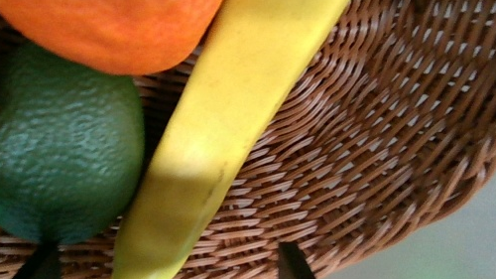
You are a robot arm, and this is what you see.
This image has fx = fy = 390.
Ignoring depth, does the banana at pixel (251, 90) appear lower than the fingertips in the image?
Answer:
no
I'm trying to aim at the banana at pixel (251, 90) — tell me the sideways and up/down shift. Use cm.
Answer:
right 3 centimetres, then up 7 centimetres
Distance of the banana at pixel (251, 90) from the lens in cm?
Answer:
13 centimetres
